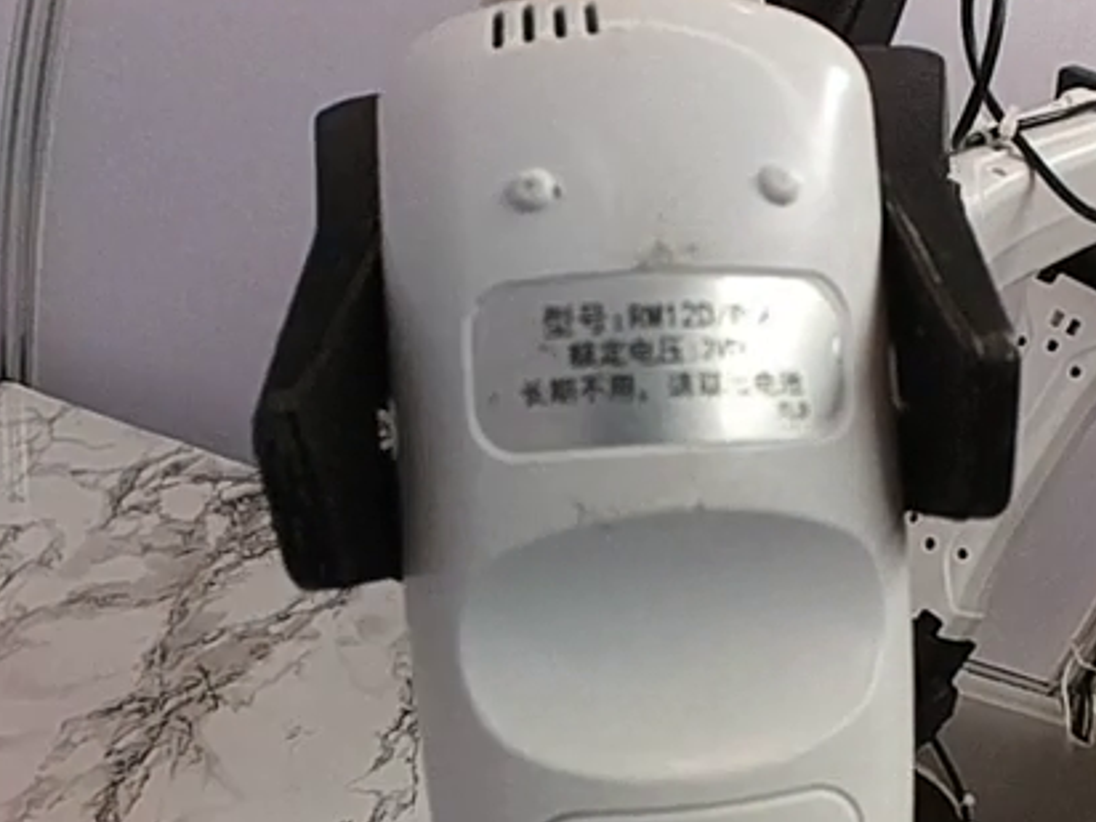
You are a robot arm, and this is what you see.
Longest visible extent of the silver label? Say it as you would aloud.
Three centimetres.

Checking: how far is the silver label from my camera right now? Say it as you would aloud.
Seven centimetres.

